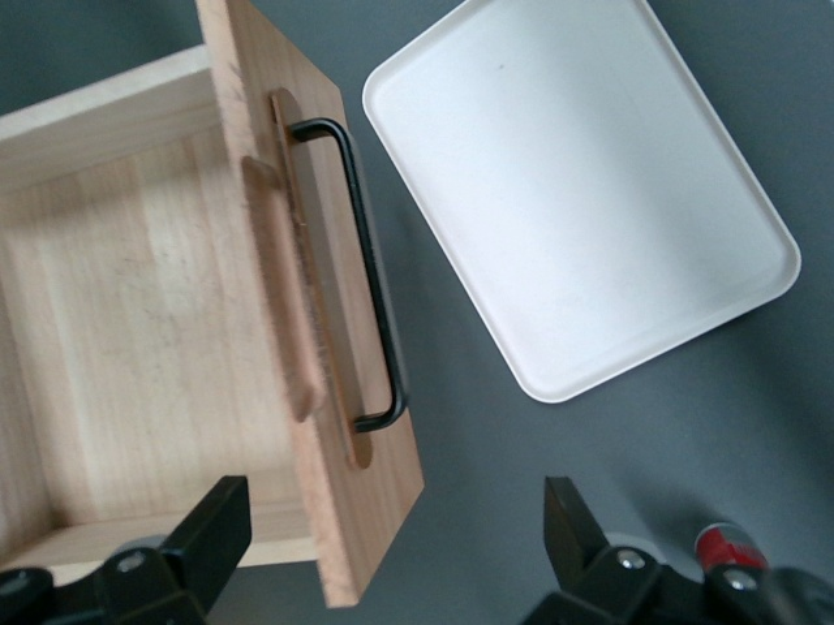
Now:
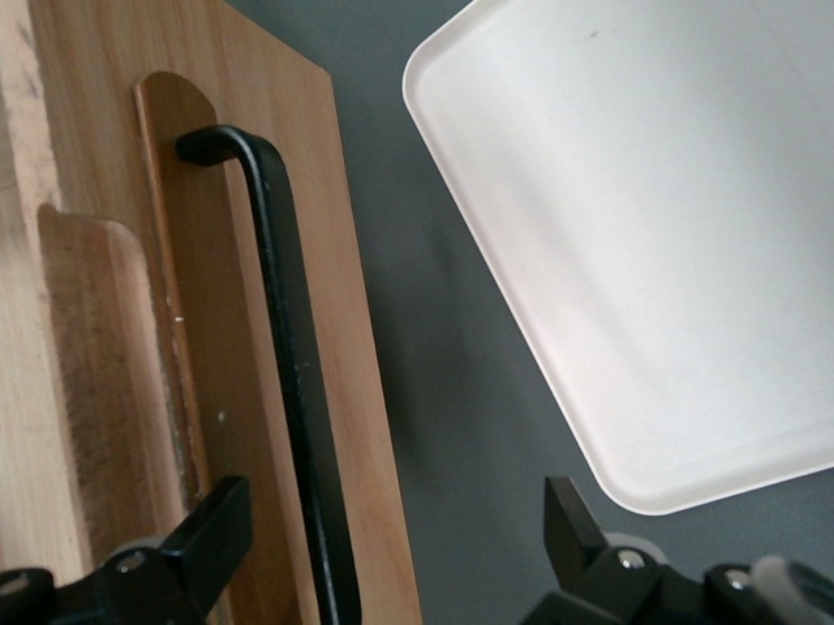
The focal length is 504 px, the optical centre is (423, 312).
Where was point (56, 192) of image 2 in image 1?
[254, 150]
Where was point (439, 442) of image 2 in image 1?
[400, 371]
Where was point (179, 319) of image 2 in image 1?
[302, 224]
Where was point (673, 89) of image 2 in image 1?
[555, 106]
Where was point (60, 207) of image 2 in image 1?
[257, 158]
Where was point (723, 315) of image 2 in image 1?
[595, 259]
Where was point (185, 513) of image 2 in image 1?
[311, 327]
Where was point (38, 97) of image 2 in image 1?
[242, 100]
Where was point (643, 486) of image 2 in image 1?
[550, 384]
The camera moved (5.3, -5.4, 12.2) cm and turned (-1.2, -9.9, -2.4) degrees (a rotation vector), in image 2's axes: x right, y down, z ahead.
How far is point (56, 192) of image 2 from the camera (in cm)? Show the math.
In image 1: (254, 150)
Lens distortion: small
Without the rotation = (254, 150) rotated by (1.2, 9.9, 2.4) degrees = (352, 140)
Parallax in x = 352 - 56 = 296 px
Pixels from centre = 352 - 423 = -71 px
Depth = (focal length * move right - pixels from centre * move ahead) / parallax = (504 * 5.3 - (-71) * 12.2) / 296 = (2671.2 - (-866.2)) / 296 = 3537.4 / 296 = 12.0 cm
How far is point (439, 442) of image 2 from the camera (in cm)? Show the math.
In image 1: (400, 371)
Lens distortion: small
Without the rotation = (400, 371) rotated by (1.2, 9.9, 2.4) degrees = (485, 361)
Parallax in y = 361 - 442 = -81 px
Pixels from centre = 361 - 312 = 49 px
Depth = (focal length * move down - pixels from centre * move ahead) / parallax = (504 * (-5.4) - 49 * 12.2) / (-81) = (-2721.6 - 597.8) / (-81) = -3319.4 / (-81) = 41.0 cm
